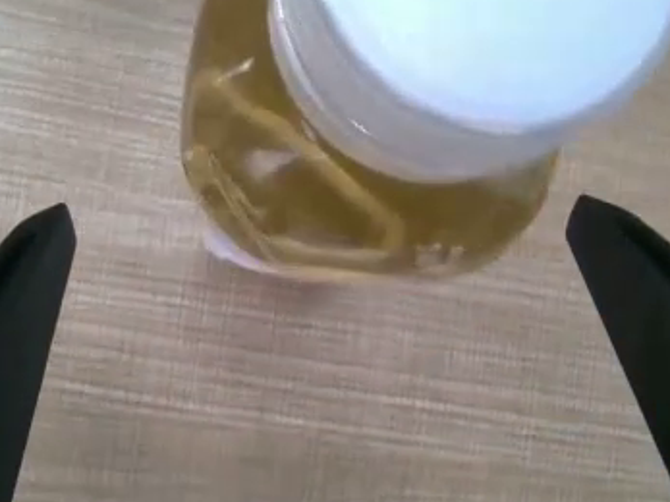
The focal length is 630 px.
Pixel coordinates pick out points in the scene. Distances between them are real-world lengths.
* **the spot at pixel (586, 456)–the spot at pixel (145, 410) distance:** 169 mm.
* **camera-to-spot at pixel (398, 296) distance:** 244 mm.
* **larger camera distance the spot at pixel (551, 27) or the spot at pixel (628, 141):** The spot at pixel (628, 141).
